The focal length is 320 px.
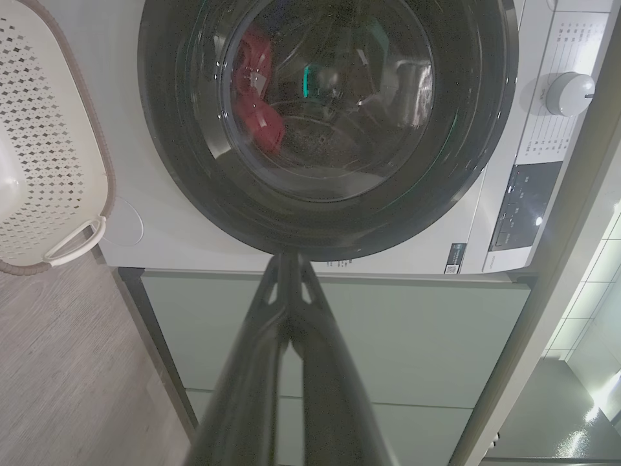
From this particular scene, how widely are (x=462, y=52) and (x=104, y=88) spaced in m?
0.53

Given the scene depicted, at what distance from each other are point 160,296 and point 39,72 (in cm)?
48.1

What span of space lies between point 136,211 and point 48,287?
0.703 feet

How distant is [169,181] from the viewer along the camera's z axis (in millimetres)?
562

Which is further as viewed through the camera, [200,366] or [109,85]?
[200,366]

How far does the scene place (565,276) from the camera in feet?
1.90

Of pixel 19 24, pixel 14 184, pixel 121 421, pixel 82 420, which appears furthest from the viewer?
pixel 121 421

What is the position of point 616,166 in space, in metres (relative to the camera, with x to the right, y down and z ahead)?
(0.447, -0.097, 0.464)

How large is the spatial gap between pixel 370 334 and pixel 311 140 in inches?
17.87

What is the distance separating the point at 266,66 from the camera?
1.803 ft

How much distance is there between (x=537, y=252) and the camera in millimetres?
615

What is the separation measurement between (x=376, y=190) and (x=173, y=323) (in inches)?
23.19

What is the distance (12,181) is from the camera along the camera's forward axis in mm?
485

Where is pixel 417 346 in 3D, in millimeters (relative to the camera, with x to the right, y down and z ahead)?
(251, 267, 741)

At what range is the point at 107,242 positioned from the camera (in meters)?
0.64

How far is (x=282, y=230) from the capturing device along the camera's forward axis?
0.56m

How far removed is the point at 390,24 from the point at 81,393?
0.89 meters

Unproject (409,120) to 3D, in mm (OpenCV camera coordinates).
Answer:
(151, -174, 499)

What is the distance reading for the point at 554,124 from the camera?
480 mm

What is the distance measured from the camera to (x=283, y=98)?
1.881 ft

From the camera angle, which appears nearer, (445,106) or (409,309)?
(445,106)

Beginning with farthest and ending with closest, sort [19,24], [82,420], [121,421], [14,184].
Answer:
1. [121,421]
2. [82,420]
3. [14,184]
4. [19,24]
